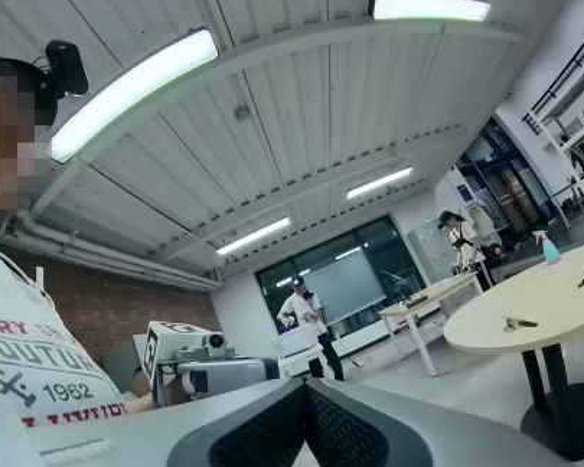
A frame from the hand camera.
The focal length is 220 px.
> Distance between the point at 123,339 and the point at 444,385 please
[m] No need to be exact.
approx. 3.4 meters
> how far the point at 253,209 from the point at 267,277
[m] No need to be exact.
approx. 2.2 meters
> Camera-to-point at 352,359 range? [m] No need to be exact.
approx. 3.5 meters
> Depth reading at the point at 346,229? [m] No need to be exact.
approx. 4.8 meters
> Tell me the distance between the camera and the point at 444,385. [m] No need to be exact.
approx. 1.3 meters
